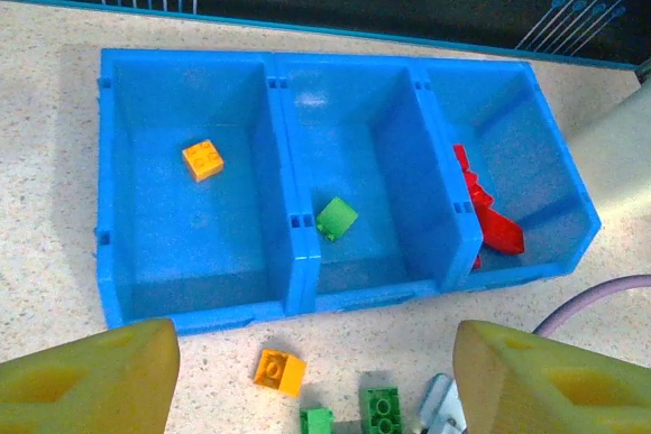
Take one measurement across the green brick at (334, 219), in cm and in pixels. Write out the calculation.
Real span: about 3.2 cm
Edge pixels: (323, 210), (347, 230)
Span in the image = sqrt((347 - 323)^2 + (230 - 210)^2) = 31 px
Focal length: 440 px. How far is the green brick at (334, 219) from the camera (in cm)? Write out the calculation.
Depth = focal length * real span / span in the image = 440 * 3.2 / 31 = 45.4 cm
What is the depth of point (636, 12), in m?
0.65
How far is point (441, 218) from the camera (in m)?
0.41
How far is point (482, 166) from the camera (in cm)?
56.1
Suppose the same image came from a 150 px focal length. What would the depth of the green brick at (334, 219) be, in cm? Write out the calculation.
Depth = focal length * real span / span in the image = 150 * 3.2 / 31 = 15.5 cm
